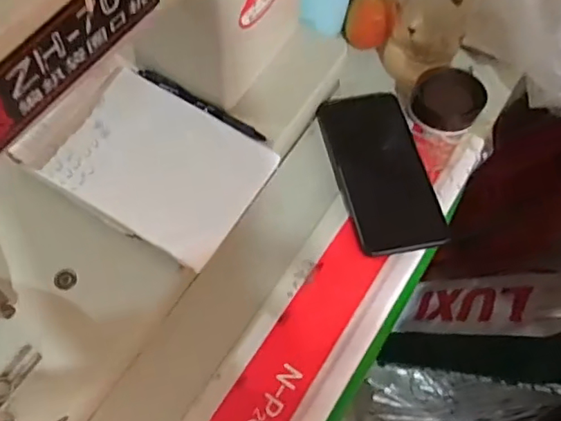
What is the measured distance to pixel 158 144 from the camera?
46.8 cm

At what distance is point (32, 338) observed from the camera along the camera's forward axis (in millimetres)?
389

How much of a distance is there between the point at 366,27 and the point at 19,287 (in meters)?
0.42

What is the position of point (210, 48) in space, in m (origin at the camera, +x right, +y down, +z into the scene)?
(-0.056, -0.126, 0.428)

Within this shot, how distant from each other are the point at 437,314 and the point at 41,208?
82.2 cm

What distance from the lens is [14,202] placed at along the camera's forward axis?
432mm

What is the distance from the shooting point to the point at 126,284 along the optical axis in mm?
418

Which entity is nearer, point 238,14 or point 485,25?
point 238,14

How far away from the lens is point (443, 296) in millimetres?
1090

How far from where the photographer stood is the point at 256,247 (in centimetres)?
50.2

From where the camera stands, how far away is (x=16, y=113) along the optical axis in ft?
0.87

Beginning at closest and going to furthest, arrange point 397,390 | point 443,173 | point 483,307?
point 443,173 → point 483,307 → point 397,390

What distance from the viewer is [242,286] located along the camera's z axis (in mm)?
483

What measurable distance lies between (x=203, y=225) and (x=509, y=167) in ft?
2.47

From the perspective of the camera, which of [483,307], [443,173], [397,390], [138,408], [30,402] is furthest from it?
[397,390]

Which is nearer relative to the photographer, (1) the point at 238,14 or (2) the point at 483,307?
(1) the point at 238,14

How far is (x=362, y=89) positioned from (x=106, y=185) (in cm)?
27.8

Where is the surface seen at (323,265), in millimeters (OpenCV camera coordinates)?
(36, 49, 492)

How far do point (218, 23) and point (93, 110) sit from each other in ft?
0.48

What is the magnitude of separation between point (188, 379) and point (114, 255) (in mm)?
118

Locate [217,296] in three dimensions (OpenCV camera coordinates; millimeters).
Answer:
(-57, 76, 477)

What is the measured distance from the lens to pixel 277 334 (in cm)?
46.0

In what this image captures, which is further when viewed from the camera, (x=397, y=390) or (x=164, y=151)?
(x=397, y=390)
